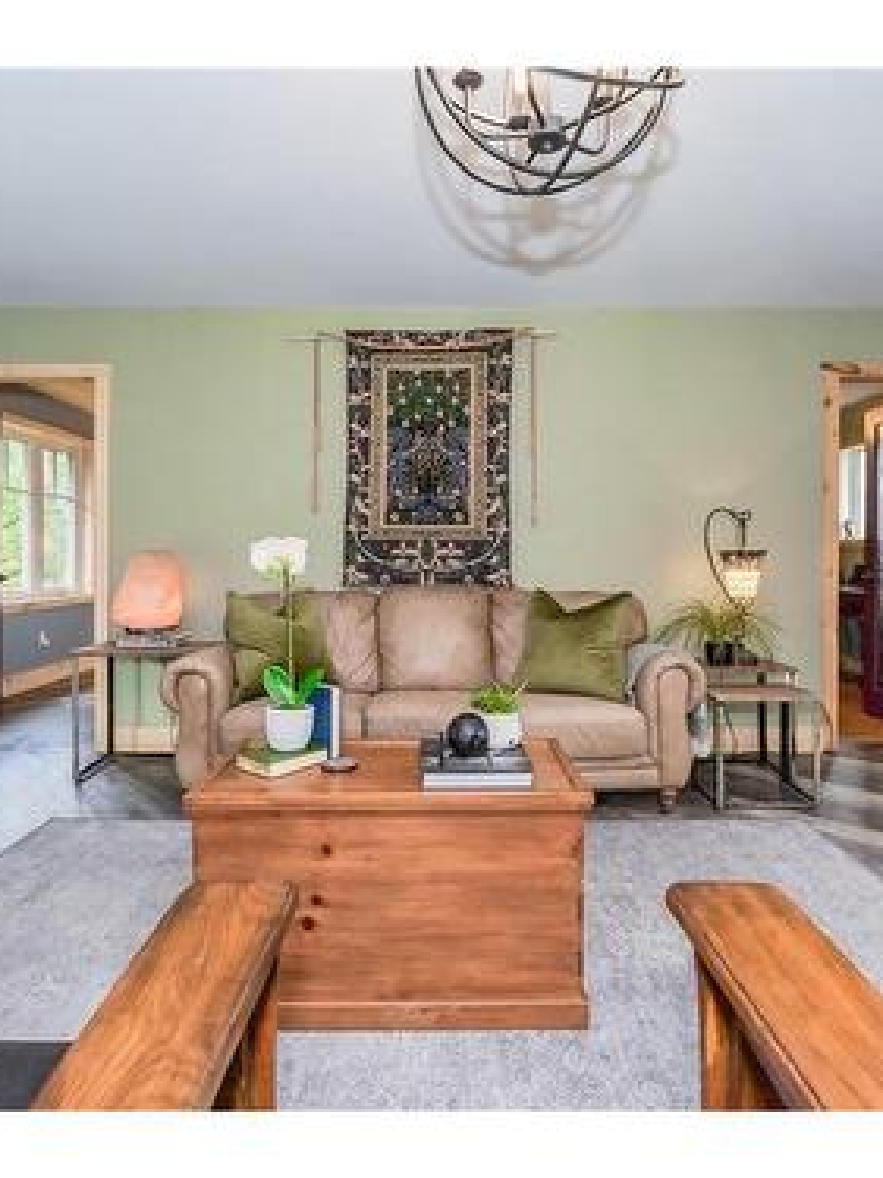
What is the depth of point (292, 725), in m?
2.082
